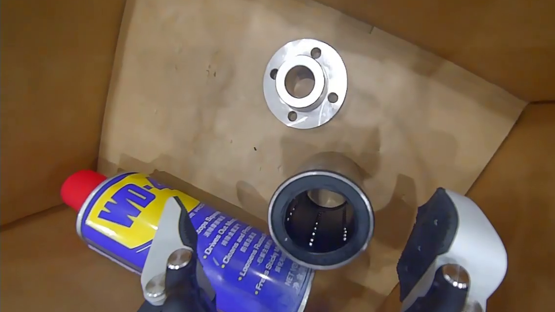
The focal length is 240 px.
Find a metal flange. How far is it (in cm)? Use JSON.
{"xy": [305, 82], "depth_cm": 15.3}
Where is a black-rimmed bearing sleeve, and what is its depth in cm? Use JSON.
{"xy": [320, 225], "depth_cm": 14.3}
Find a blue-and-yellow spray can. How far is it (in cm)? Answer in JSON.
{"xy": [122, 211], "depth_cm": 14.2}
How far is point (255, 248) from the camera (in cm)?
14.7
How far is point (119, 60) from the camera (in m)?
0.171
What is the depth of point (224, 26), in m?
0.152
